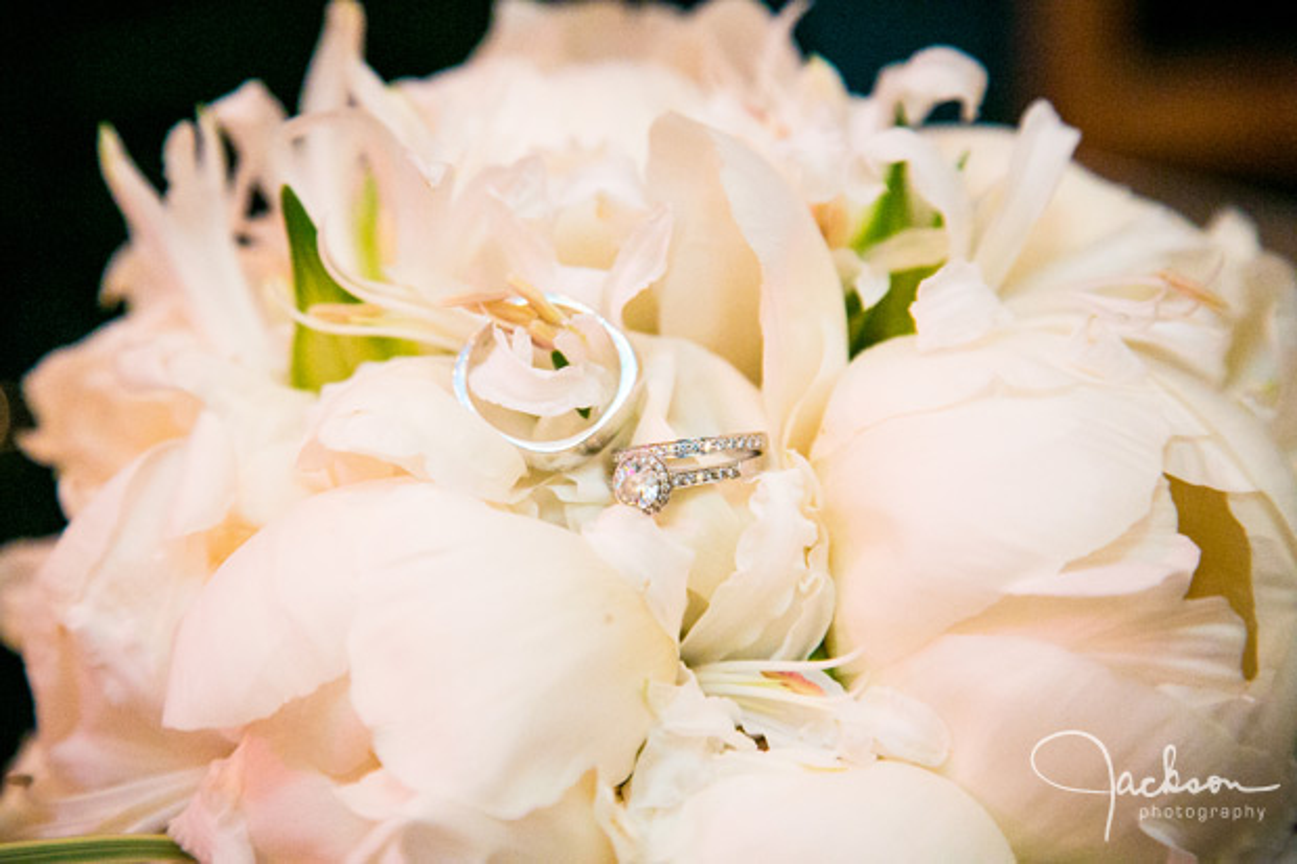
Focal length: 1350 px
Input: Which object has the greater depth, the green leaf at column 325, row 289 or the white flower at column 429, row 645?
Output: green leaf
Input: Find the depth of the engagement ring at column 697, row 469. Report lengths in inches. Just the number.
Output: 6.6
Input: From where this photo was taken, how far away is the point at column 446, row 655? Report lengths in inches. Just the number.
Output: 5.8
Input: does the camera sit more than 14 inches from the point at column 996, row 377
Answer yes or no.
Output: No
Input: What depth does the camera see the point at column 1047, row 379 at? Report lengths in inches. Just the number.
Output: 6.5
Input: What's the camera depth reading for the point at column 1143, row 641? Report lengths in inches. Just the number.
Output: 6.2
